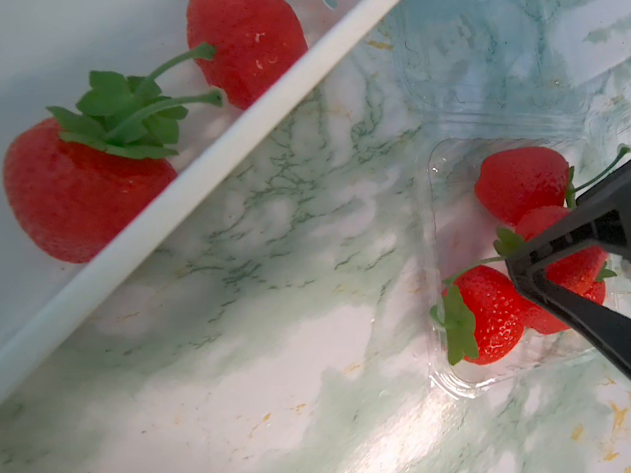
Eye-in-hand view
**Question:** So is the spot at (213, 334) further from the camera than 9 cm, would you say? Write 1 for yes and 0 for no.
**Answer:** 1

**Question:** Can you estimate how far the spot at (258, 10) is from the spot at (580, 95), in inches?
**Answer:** ~6.9 in.

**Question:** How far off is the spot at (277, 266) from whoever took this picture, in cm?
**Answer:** ~18.8 cm.

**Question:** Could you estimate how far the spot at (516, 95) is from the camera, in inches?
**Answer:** ~8.4 in.

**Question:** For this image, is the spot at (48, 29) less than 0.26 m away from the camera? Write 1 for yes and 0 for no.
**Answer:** 1

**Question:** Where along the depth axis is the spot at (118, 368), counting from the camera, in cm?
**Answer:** ~17.6 cm.

